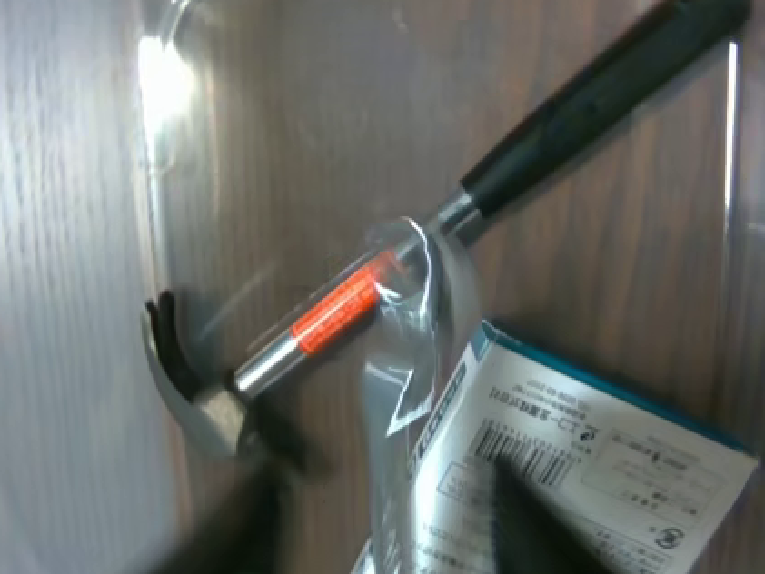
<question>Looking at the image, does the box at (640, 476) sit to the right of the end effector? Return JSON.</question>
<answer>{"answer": true}</answer>
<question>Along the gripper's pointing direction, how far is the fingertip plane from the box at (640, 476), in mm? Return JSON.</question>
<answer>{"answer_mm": 45}</answer>
